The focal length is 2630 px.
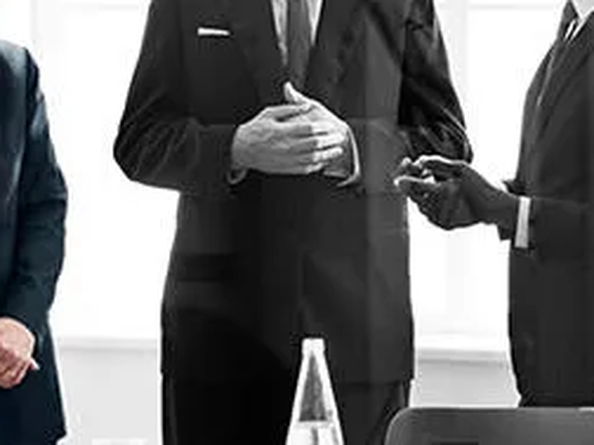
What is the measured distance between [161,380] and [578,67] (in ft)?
5.44

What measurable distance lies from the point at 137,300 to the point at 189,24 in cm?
161

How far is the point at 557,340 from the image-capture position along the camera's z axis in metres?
5.86

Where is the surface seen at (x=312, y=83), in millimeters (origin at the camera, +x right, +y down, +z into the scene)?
(36, -324, 6136)

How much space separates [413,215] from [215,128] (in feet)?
4.15

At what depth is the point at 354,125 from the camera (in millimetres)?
6144

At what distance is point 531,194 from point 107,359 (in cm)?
192

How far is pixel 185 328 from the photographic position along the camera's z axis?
619 centimetres

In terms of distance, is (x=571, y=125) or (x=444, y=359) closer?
(x=571, y=125)

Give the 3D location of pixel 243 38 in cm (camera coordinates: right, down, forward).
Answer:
(-12, -42, 609)

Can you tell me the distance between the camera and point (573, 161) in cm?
578

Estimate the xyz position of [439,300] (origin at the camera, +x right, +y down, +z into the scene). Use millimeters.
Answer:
(393, 215, 7250)

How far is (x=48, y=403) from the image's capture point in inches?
213

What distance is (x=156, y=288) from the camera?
752 centimetres

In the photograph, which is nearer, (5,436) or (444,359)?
(5,436)

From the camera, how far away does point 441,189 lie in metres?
5.82

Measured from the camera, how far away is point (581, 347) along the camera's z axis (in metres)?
5.83

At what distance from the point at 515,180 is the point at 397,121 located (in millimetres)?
384

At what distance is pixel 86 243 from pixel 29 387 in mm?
2216

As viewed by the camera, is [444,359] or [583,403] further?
[444,359]

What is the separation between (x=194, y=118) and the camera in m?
6.10
